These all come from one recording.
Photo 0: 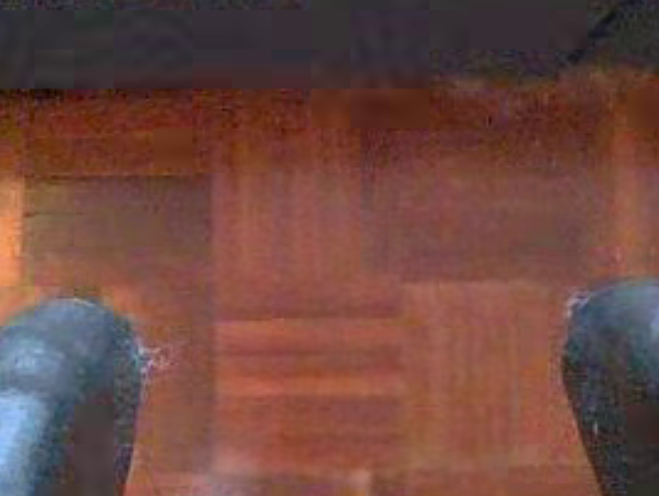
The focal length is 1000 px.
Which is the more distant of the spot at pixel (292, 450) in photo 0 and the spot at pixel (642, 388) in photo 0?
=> the spot at pixel (292, 450) in photo 0
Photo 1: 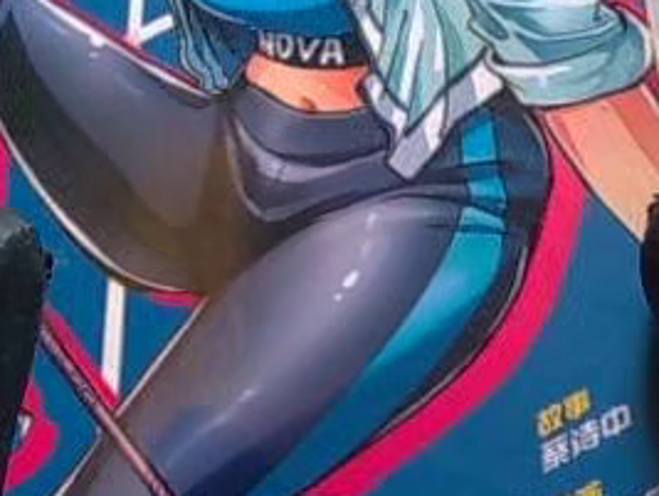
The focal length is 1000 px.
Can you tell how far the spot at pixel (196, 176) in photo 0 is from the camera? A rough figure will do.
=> 70 centimetres
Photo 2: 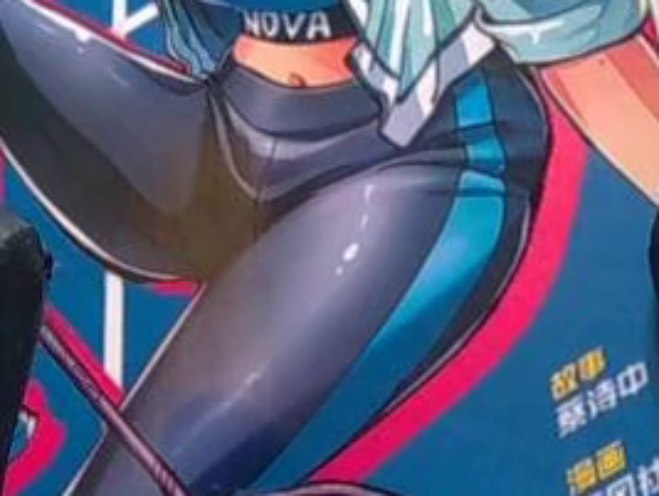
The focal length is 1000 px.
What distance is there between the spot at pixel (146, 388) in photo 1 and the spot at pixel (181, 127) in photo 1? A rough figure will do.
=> 4 centimetres
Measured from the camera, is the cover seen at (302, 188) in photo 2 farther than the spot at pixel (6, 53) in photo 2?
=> no
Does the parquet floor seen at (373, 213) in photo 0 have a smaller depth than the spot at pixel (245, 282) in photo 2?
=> no
